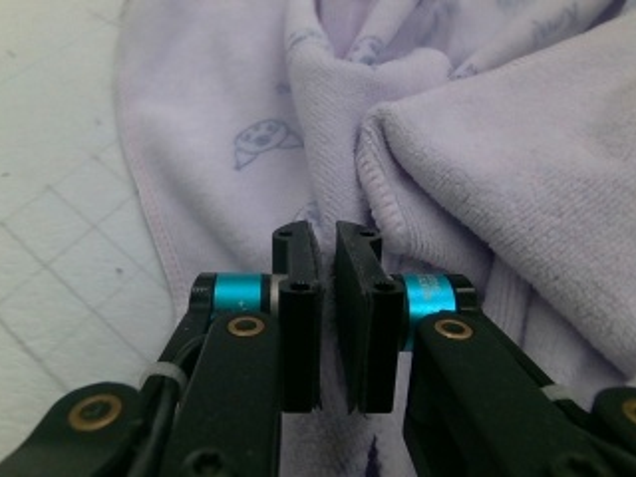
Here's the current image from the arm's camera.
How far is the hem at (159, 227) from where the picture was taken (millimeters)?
About 143 millimeters from the camera.
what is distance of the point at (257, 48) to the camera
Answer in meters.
0.17 meters or so.
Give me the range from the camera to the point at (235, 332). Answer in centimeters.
Depth: 7 centimeters.
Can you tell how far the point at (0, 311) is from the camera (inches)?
Its depth is about 5 inches.
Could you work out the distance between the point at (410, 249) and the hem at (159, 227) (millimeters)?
roughly 83 millimeters
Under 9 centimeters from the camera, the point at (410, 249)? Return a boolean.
false
